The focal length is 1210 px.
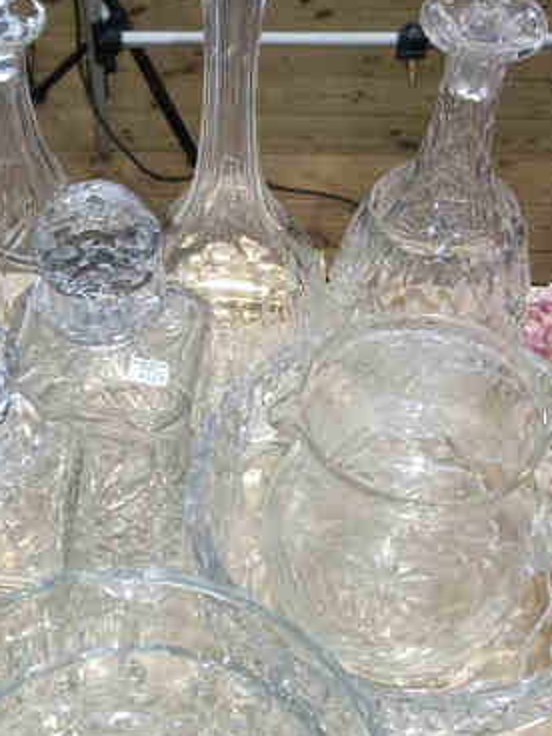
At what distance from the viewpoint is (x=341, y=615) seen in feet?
2.09

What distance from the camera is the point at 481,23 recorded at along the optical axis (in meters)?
0.70

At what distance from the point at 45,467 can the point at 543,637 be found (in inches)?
10.7

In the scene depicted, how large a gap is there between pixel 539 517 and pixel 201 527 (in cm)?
18

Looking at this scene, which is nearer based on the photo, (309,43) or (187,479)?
(187,479)

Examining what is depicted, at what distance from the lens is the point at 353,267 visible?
0.81 meters

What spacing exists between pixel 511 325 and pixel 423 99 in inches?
46.8

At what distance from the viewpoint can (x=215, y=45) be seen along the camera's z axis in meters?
0.69

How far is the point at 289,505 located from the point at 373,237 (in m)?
0.22

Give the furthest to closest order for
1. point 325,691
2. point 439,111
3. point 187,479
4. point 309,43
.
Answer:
1. point 309,43
2. point 439,111
3. point 187,479
4. point 325,691

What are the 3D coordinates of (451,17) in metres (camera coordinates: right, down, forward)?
(0.10, -0.20, 0.71)

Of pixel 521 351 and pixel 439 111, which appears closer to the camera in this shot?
pixel 521 351

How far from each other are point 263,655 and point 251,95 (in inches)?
13.2

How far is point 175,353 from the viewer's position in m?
0.67

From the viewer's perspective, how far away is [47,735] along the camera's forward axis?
0.58 metres

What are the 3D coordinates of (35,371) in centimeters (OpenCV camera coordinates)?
(-13, 0, 66)

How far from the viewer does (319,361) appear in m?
0.64

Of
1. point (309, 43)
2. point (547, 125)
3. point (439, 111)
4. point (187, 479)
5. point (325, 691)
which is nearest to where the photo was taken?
point (325, 691)

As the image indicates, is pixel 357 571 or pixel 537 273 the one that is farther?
pixel 537 273

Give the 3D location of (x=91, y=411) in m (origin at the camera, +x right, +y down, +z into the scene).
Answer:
(-0.10, 0.02, 0.64)

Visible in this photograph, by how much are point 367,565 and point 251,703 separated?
11 centimetres

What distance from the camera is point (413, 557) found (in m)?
0.65

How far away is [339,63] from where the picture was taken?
1.97 metres
